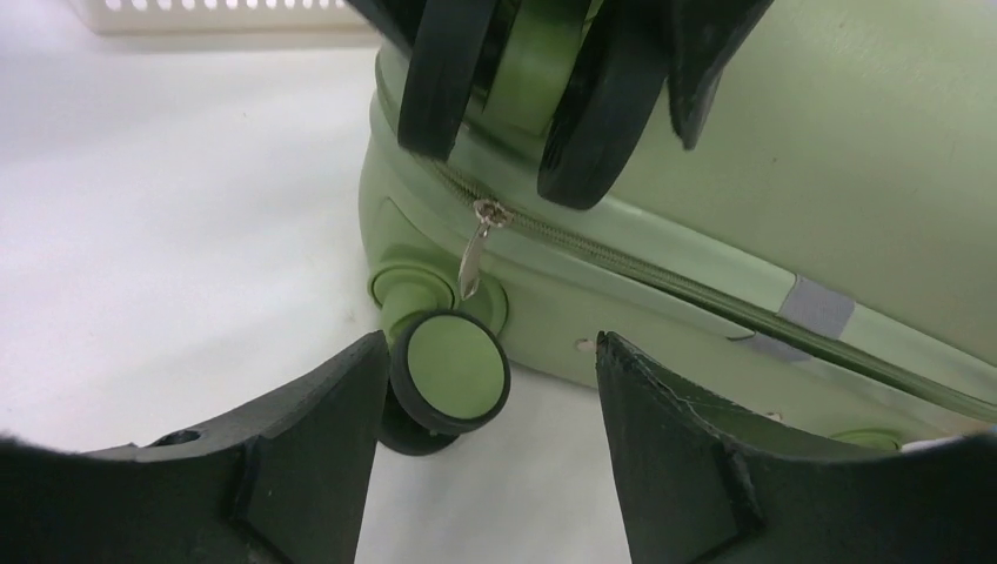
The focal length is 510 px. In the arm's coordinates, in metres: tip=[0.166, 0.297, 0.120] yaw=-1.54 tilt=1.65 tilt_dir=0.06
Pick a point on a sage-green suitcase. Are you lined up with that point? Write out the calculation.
Sage-green suitcase: at (780, 253)
Spot straight below the gripper: (490, 340)
Error right in the image ~ 0.107 m
Error up in the image ~ 0.051 m
Image right, in the arm's axes = (cos(yaw), sin(yaw)) = (cos(-1.54), sin(-1.54)) = (0.031, -1.000)
Image up, in the arm's axes = (-sin(yaw), cos(yaw)) = (1.000, 0.031)
Move = error right * image right + error up * image up = 0.107 * (0.031, -1.000) + 0.051 * (1.000, 0.031) = (0.054, -0.105) m
New position = tip + move = (0.166, 0.297) + (0.054, -0.105) = (0.220, 0.192) m
Length of the move = sqrt(0.054**2 + (-0.105)**2) = 0.118 m
Lined up (within 0.02 m)? 0.118 >= 0.02, so no
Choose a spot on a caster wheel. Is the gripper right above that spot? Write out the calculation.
Caster wheel: at (452, 381)
Spot straight below the gripper: (490, 340)
Error right in the image ~ 0.010 m, ignoring height (the point only appears left of the landing spot because of the viewpoint)
Error up in the image ~ 0.028 m, ignoring height (the point only appears below the landing spot because of the viewpoint)
Image right, in the arm's axes = (cos(yaw), sin(yaw)) = (cos(-1.54), sin(-1.54)) = (0.031, -1.000)
Image up, in the arm's axes = (-sin(yaw), cos(yaw)) = (1.000, 0.031)
Move = error right * image right + error up * image up = 0.010 * (0.031, -1.000) + 0.028 * (1.000, 0.031) = (0.028, -0.009) m
New position = tip + move = (0.166, 0.297) + (0.028, -0.009) = (0.194, 0.288) m
Length of the move = sqrt(0.028**2 + (-0.009)**2) = 0.029 m
Lined up (within 0.02 m)? 0.029 >= 0.02, so no
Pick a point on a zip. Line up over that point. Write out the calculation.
Zip: at (468, 190)
Spot straight below the gripper: (490, 340)
Error right in the image ~ -0.011 m
Error up in the image ~ 0.060 m
Image right, in the arm's axes = (cos(yaw), sin(yaw)) = (cos(-1.54), sin(-1.54)) = (0.031, -1.000)
Image up, in the arm's axes = (-sin(yaw), cos(yaw)) = (1.000, 0.031)
Move = error right * image right + error up * image up = -0.011 * (0.031, -1.000) + 0.060 * (1.000, 0.031) = (0.060, 0.013) m
New position = tip + move = (0.166, 0.297) + (0.060, 0.013) = (0.226, 0.310) m
Length of the move = sqrt(0.060**2 + 0.013**2) = 0.061 m
Lined up already (within 0.02 m)? 0.061 >= 0.02, so no
